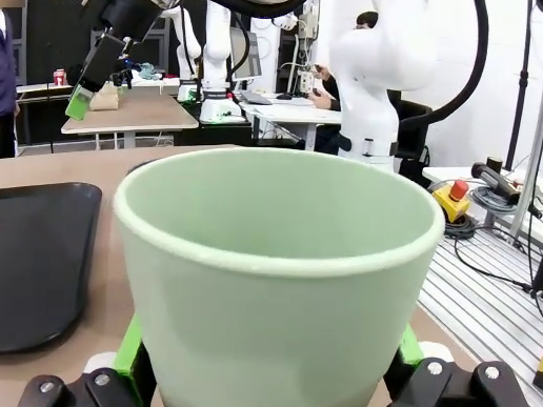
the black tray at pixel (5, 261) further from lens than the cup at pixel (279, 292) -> yes
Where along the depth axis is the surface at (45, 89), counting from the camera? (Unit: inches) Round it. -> I'd estimate 138 in.
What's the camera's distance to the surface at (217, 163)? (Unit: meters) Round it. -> Maybe 0.12 m.
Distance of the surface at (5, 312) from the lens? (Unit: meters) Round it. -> Approximately 0.25 m.
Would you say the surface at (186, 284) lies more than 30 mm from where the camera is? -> yes
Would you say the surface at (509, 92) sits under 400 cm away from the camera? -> yes
